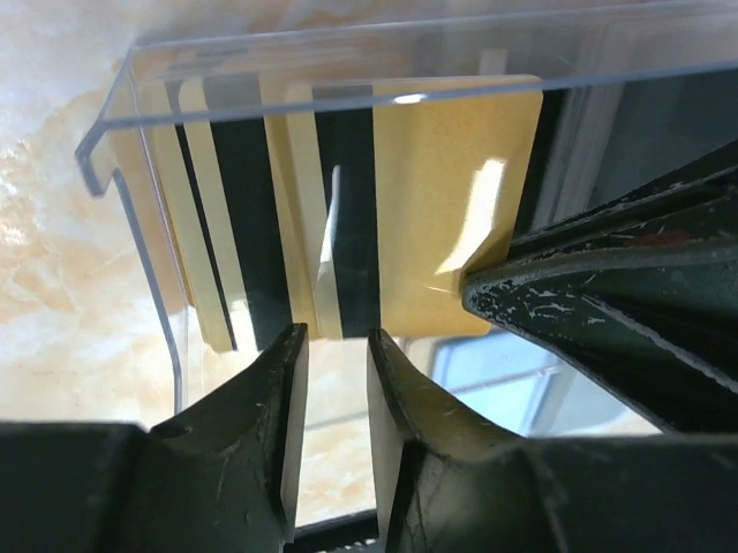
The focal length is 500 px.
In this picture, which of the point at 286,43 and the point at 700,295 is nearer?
the point at 700,295

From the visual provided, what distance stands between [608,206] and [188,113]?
0.312 feet

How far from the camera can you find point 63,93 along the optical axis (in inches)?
5.01

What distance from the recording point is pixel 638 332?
0.12 meters

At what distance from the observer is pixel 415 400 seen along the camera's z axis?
0.293 feet

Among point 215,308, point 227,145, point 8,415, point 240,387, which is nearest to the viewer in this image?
point 240,387

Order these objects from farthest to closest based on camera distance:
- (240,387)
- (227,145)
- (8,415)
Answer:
1. (8,415)
2. (227,145)
3. (240,387)

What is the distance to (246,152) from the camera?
0.386 feet

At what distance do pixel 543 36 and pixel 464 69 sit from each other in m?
0.03

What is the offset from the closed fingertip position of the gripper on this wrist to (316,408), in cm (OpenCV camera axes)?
(-1.5, 4.4, 8.8)

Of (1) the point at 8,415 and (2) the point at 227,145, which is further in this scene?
(1) the point at 8,415

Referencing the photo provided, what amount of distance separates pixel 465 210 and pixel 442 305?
0.03 metres

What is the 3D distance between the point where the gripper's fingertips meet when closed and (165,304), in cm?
7.0

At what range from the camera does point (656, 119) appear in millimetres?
154

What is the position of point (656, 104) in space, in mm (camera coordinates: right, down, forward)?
(84, -50, 150)

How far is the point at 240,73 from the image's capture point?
0.12 meters

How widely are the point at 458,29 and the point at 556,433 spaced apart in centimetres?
24.1

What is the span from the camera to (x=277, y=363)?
10.8 cm

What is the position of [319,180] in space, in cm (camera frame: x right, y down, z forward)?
(-1.2, -2.4, 12.4)

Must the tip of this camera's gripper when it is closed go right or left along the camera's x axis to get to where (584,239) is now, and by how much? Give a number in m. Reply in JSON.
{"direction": "right", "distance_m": 0.060}

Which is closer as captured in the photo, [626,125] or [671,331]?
[671,331]

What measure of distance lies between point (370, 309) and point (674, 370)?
78 millimetres

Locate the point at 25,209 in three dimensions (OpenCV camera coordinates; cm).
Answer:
(-10.3, -2.0, 14.2)

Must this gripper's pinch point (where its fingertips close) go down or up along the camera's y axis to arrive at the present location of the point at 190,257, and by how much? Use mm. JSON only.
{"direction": "up", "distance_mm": 25}

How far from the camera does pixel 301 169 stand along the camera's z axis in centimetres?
12.1

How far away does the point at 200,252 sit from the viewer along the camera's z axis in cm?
13.5

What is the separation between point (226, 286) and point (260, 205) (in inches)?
1.18
